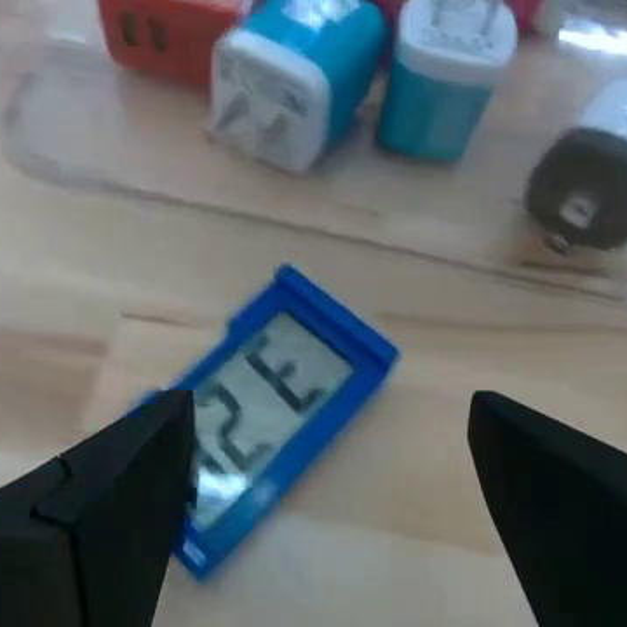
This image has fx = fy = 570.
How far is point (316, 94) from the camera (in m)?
0.140
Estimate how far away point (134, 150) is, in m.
0.169
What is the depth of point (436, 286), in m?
0.153
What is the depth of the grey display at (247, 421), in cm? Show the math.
Physical size: about 2.2 cm
Opposite edges: (204, 382), (279, 450)
Size in pixels = sqrt((279 - 204)^2 + (450 - 382)^2) = 101 px
Depth = focal length * physical size / size in pixels = 570 * 2.2 / 101 = 12.4 cm
